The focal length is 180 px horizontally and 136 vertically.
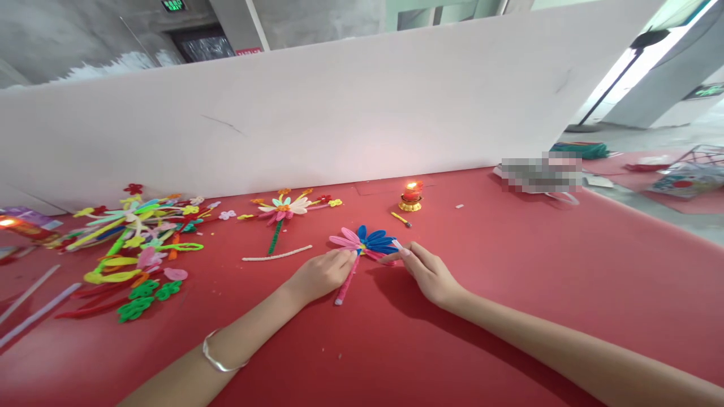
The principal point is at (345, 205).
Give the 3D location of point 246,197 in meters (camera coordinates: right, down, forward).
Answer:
(-0.317, -0.034, 0.588)

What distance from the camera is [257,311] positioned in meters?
0.25

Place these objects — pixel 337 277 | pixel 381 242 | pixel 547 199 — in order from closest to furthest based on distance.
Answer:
pixel 337 277 < pixel 381 242 < pixel 547 199

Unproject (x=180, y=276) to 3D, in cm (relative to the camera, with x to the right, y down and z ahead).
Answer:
(-32.6, 18.5, 36.2)

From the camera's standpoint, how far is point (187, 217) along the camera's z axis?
1.618 ft

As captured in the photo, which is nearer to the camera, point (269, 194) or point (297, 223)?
point (297, 223)

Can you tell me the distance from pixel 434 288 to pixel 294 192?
1.572 feet

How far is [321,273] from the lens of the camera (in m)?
0.26

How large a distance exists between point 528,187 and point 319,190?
0.93 metres

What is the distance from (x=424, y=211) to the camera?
44.0 centimetres

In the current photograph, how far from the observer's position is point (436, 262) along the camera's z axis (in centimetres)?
25.0

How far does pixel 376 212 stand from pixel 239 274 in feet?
1.11

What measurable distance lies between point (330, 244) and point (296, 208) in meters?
0.17

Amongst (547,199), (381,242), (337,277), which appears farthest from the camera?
(547,199)

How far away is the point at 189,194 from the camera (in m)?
0.61

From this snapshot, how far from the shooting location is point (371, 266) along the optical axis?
0.33 m

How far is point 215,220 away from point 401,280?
1.675ft

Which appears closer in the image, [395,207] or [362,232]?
[362,232]

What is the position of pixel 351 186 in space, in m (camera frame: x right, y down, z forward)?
(0.020, -0.079, 0.572)

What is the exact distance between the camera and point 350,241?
36.8 centimetres

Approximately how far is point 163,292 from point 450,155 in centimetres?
81.9

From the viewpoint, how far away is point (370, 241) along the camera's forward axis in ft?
1.21
